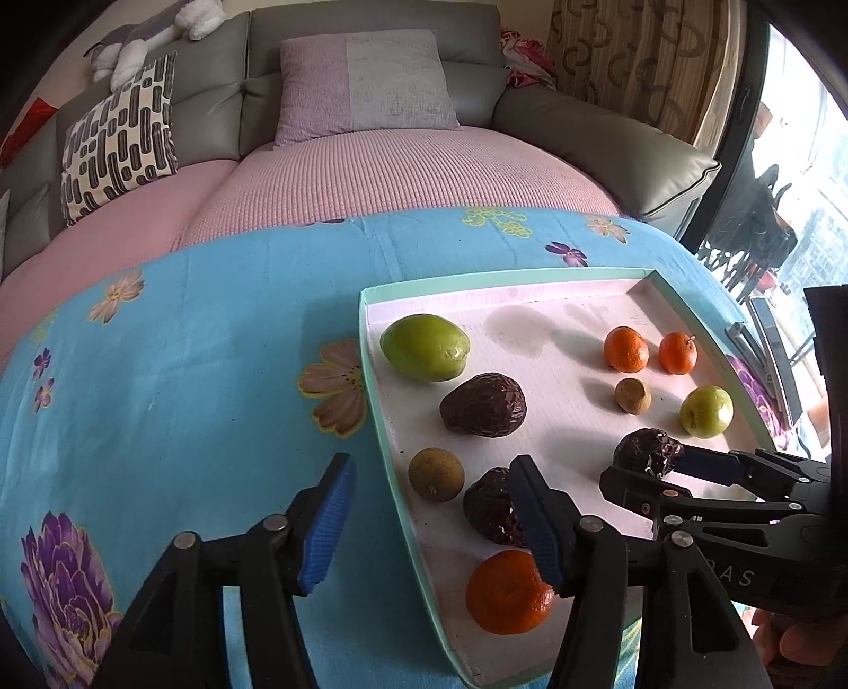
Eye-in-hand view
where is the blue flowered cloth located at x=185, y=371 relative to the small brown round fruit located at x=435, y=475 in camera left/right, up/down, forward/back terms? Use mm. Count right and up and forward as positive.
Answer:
(-178, +48, +45)
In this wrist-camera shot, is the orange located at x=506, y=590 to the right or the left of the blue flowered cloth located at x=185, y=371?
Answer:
right
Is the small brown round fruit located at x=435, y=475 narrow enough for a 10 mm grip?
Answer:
no
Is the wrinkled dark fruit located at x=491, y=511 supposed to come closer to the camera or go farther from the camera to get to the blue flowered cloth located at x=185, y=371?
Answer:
farther
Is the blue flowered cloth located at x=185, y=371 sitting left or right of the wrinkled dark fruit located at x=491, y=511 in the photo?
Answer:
left
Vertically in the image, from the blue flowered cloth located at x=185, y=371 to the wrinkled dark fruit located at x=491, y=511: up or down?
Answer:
down
